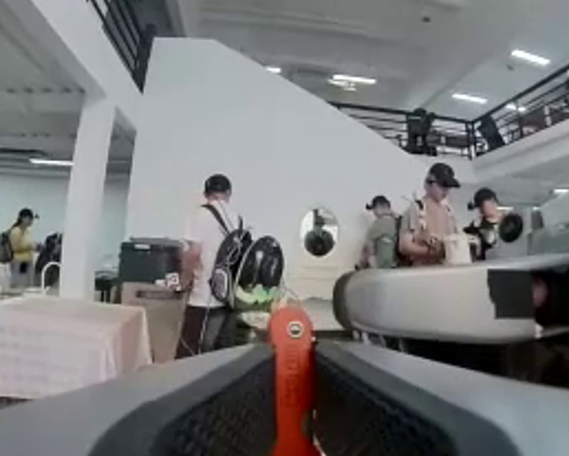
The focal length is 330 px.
the spot at (393, 188) range from camera: 3.90 m.
distance camera to the spot at (512, 16): 4.96 m.
viewer distance to the spot at (78, 331): 1.20 m.
the spot at (532, 126) depth (from camera): 4.59 m.
the spot at (499, 34) distance from viewpoint: 5.51 m.
